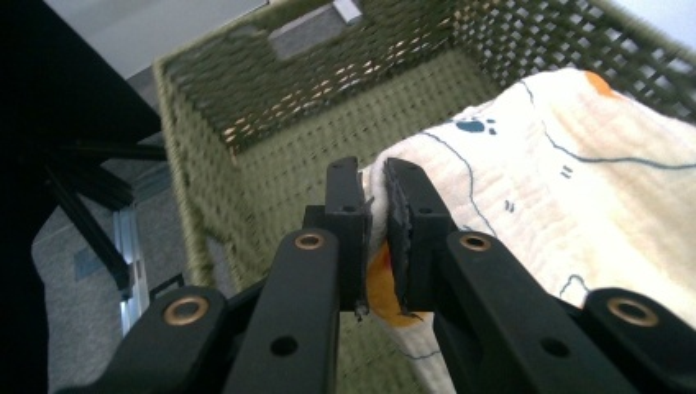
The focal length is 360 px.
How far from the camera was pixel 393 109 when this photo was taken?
0.334 metres

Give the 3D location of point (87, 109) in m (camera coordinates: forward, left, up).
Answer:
(0.984, 0.725, 0.245)

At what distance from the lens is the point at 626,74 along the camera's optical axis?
19.4 cm

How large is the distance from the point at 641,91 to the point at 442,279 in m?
0.191

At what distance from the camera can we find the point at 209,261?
186 millimetres

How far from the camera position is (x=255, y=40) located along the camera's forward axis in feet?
0.914

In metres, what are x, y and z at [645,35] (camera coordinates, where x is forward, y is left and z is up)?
(0.175, -0.147, 0.080)

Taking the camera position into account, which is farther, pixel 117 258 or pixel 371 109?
pixel 117 258

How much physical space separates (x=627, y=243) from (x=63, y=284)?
1.401 m

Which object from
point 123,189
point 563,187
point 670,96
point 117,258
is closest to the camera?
point 563,187

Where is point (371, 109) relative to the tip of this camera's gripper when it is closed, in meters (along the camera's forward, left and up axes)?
(0.228, -0.013, 0.086)

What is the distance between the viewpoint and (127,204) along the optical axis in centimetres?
118.0

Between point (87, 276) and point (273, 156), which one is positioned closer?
point (273, 156)

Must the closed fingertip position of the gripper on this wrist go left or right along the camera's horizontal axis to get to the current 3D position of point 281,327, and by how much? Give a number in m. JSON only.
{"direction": "left", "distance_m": 0.020}

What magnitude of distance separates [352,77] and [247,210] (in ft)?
0.534

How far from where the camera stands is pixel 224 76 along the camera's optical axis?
29.2cm

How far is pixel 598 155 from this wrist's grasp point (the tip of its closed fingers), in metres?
0.100

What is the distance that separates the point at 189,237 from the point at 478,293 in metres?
0.159

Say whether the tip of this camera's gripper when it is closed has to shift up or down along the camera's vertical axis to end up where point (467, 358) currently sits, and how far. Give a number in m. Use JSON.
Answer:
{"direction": "down", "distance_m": 0.030}

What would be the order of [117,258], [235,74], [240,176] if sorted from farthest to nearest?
[117,258], [240,176], [235,74]

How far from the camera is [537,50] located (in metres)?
0.249

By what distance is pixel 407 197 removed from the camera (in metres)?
0.090

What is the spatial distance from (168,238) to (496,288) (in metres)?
1.202

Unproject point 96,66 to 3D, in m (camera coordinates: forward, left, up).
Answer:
(0.922, 0.658, 0.342)

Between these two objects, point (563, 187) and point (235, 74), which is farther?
point (235, 74)

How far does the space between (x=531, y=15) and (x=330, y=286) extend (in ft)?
0.848

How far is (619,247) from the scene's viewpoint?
0.125 m
